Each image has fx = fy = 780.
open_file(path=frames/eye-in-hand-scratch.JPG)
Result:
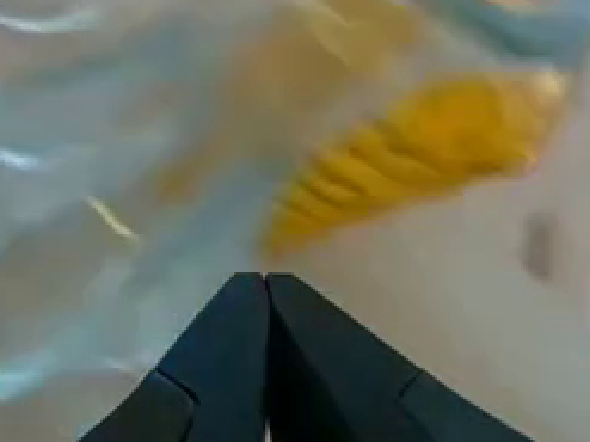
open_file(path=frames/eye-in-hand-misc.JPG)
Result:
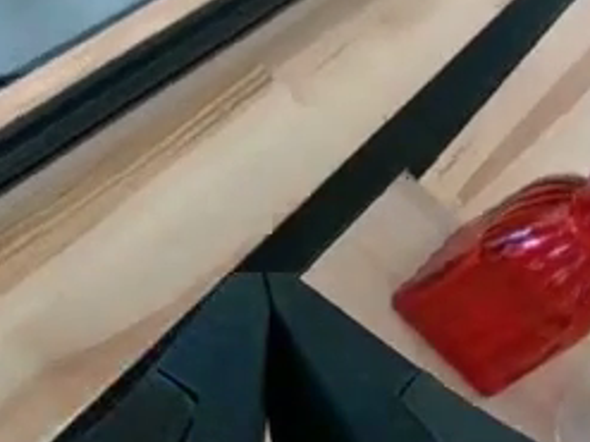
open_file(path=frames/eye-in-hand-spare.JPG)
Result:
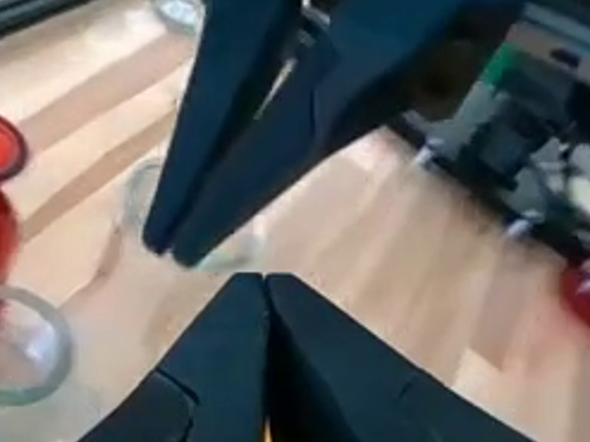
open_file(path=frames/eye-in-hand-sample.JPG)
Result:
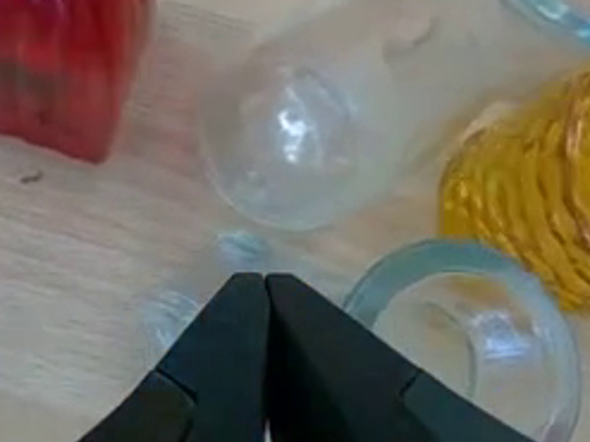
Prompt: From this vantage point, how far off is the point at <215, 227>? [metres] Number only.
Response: 0.232

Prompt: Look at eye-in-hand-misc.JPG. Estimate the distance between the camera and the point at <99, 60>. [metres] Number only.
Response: 0.360

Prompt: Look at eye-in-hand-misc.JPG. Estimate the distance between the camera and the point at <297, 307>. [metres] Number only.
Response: 0.094

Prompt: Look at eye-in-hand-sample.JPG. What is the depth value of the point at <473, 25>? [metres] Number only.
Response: 0.116

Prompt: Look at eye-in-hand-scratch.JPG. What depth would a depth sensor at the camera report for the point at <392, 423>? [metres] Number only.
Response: 0.067

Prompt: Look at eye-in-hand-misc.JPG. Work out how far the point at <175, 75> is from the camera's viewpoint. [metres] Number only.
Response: 0.380

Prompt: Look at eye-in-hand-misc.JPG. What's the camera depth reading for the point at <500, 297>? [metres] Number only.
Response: 0.272

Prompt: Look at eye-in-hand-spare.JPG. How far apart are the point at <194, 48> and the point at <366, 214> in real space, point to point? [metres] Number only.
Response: 0.211

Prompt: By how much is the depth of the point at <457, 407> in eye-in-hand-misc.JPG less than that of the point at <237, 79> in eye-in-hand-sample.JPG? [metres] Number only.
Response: 0.171

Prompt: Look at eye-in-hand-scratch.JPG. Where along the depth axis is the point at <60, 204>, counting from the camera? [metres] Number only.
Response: 0.175

